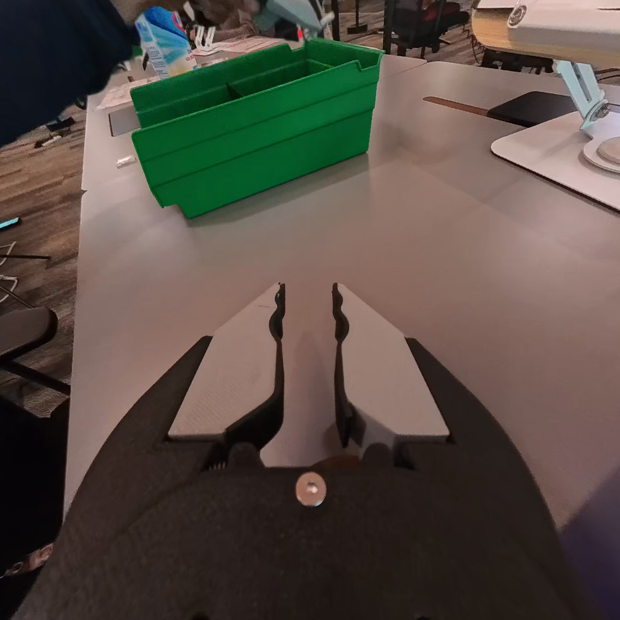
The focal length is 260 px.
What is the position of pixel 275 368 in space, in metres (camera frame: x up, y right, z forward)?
(-0.018, -0.011, 0.081)

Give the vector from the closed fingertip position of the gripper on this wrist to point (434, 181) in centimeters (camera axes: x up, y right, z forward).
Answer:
(13.4, 14.5, 14.8)

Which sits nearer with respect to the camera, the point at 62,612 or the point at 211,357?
the point at 62,612

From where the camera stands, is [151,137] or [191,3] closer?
[151,137]

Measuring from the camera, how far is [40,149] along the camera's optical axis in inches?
129.54

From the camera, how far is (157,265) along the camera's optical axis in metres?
0.286

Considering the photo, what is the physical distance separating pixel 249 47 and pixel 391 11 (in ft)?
1.796

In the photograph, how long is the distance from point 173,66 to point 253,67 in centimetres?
25.0

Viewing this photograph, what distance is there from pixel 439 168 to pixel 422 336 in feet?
0.794

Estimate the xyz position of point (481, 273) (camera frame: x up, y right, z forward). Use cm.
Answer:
(3.0, 14.1, 21.4)

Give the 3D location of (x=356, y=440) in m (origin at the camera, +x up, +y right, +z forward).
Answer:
(-0.038, 0.013, 0.075)

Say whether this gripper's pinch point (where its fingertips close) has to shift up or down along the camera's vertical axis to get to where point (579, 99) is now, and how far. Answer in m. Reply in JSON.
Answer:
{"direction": "up", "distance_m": 0.208}

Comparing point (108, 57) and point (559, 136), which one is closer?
point (108, 57)

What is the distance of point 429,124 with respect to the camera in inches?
15.39

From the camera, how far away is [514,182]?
0.279 m

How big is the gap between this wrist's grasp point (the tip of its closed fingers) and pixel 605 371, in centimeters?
18.6

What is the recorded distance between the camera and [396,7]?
2179 mm

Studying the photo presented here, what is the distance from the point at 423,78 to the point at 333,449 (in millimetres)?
680

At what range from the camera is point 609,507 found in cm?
12.3

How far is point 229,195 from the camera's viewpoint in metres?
0.328

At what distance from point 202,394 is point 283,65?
0.535 meters

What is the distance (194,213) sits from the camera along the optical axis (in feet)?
1.074

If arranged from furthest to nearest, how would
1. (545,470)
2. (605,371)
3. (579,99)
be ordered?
1. (579,99)
2. (605,371)
3. (545,470)

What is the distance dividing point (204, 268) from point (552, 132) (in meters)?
0.447

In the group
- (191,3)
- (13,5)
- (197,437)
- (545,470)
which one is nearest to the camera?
(197,437)

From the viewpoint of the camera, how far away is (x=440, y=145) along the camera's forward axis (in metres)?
0.349

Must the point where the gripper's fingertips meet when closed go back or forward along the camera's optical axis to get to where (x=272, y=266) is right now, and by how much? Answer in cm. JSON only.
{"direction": "forward", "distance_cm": 10.4}
